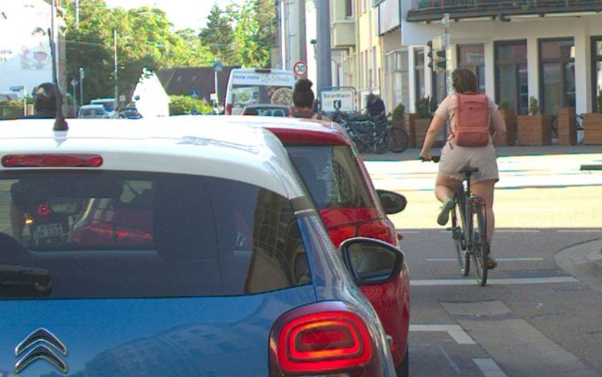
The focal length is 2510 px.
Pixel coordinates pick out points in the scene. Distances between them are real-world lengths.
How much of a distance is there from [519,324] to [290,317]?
12.5 meters

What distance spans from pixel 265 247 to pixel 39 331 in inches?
22.6

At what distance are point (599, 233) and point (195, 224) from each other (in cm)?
2177

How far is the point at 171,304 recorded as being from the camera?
18.6 ft

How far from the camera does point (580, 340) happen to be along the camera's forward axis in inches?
653

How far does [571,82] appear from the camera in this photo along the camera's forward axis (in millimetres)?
78990

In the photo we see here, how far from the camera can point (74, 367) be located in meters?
5.60

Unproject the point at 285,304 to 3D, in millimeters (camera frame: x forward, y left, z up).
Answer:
(5906, 36, -269)

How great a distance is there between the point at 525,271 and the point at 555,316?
421 centimetres

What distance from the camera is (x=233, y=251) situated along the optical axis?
5.75 metres

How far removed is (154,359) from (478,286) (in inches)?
609

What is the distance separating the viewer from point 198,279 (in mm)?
5858

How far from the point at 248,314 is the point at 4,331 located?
1.99 feet

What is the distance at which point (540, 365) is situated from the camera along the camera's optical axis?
15.2 meters

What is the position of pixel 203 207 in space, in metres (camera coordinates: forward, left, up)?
(5.94, 0.23, -0.05)

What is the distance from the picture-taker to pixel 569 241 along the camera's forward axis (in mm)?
26204

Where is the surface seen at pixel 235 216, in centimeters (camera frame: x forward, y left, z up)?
(583, 15, -7)

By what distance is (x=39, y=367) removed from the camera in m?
5.64
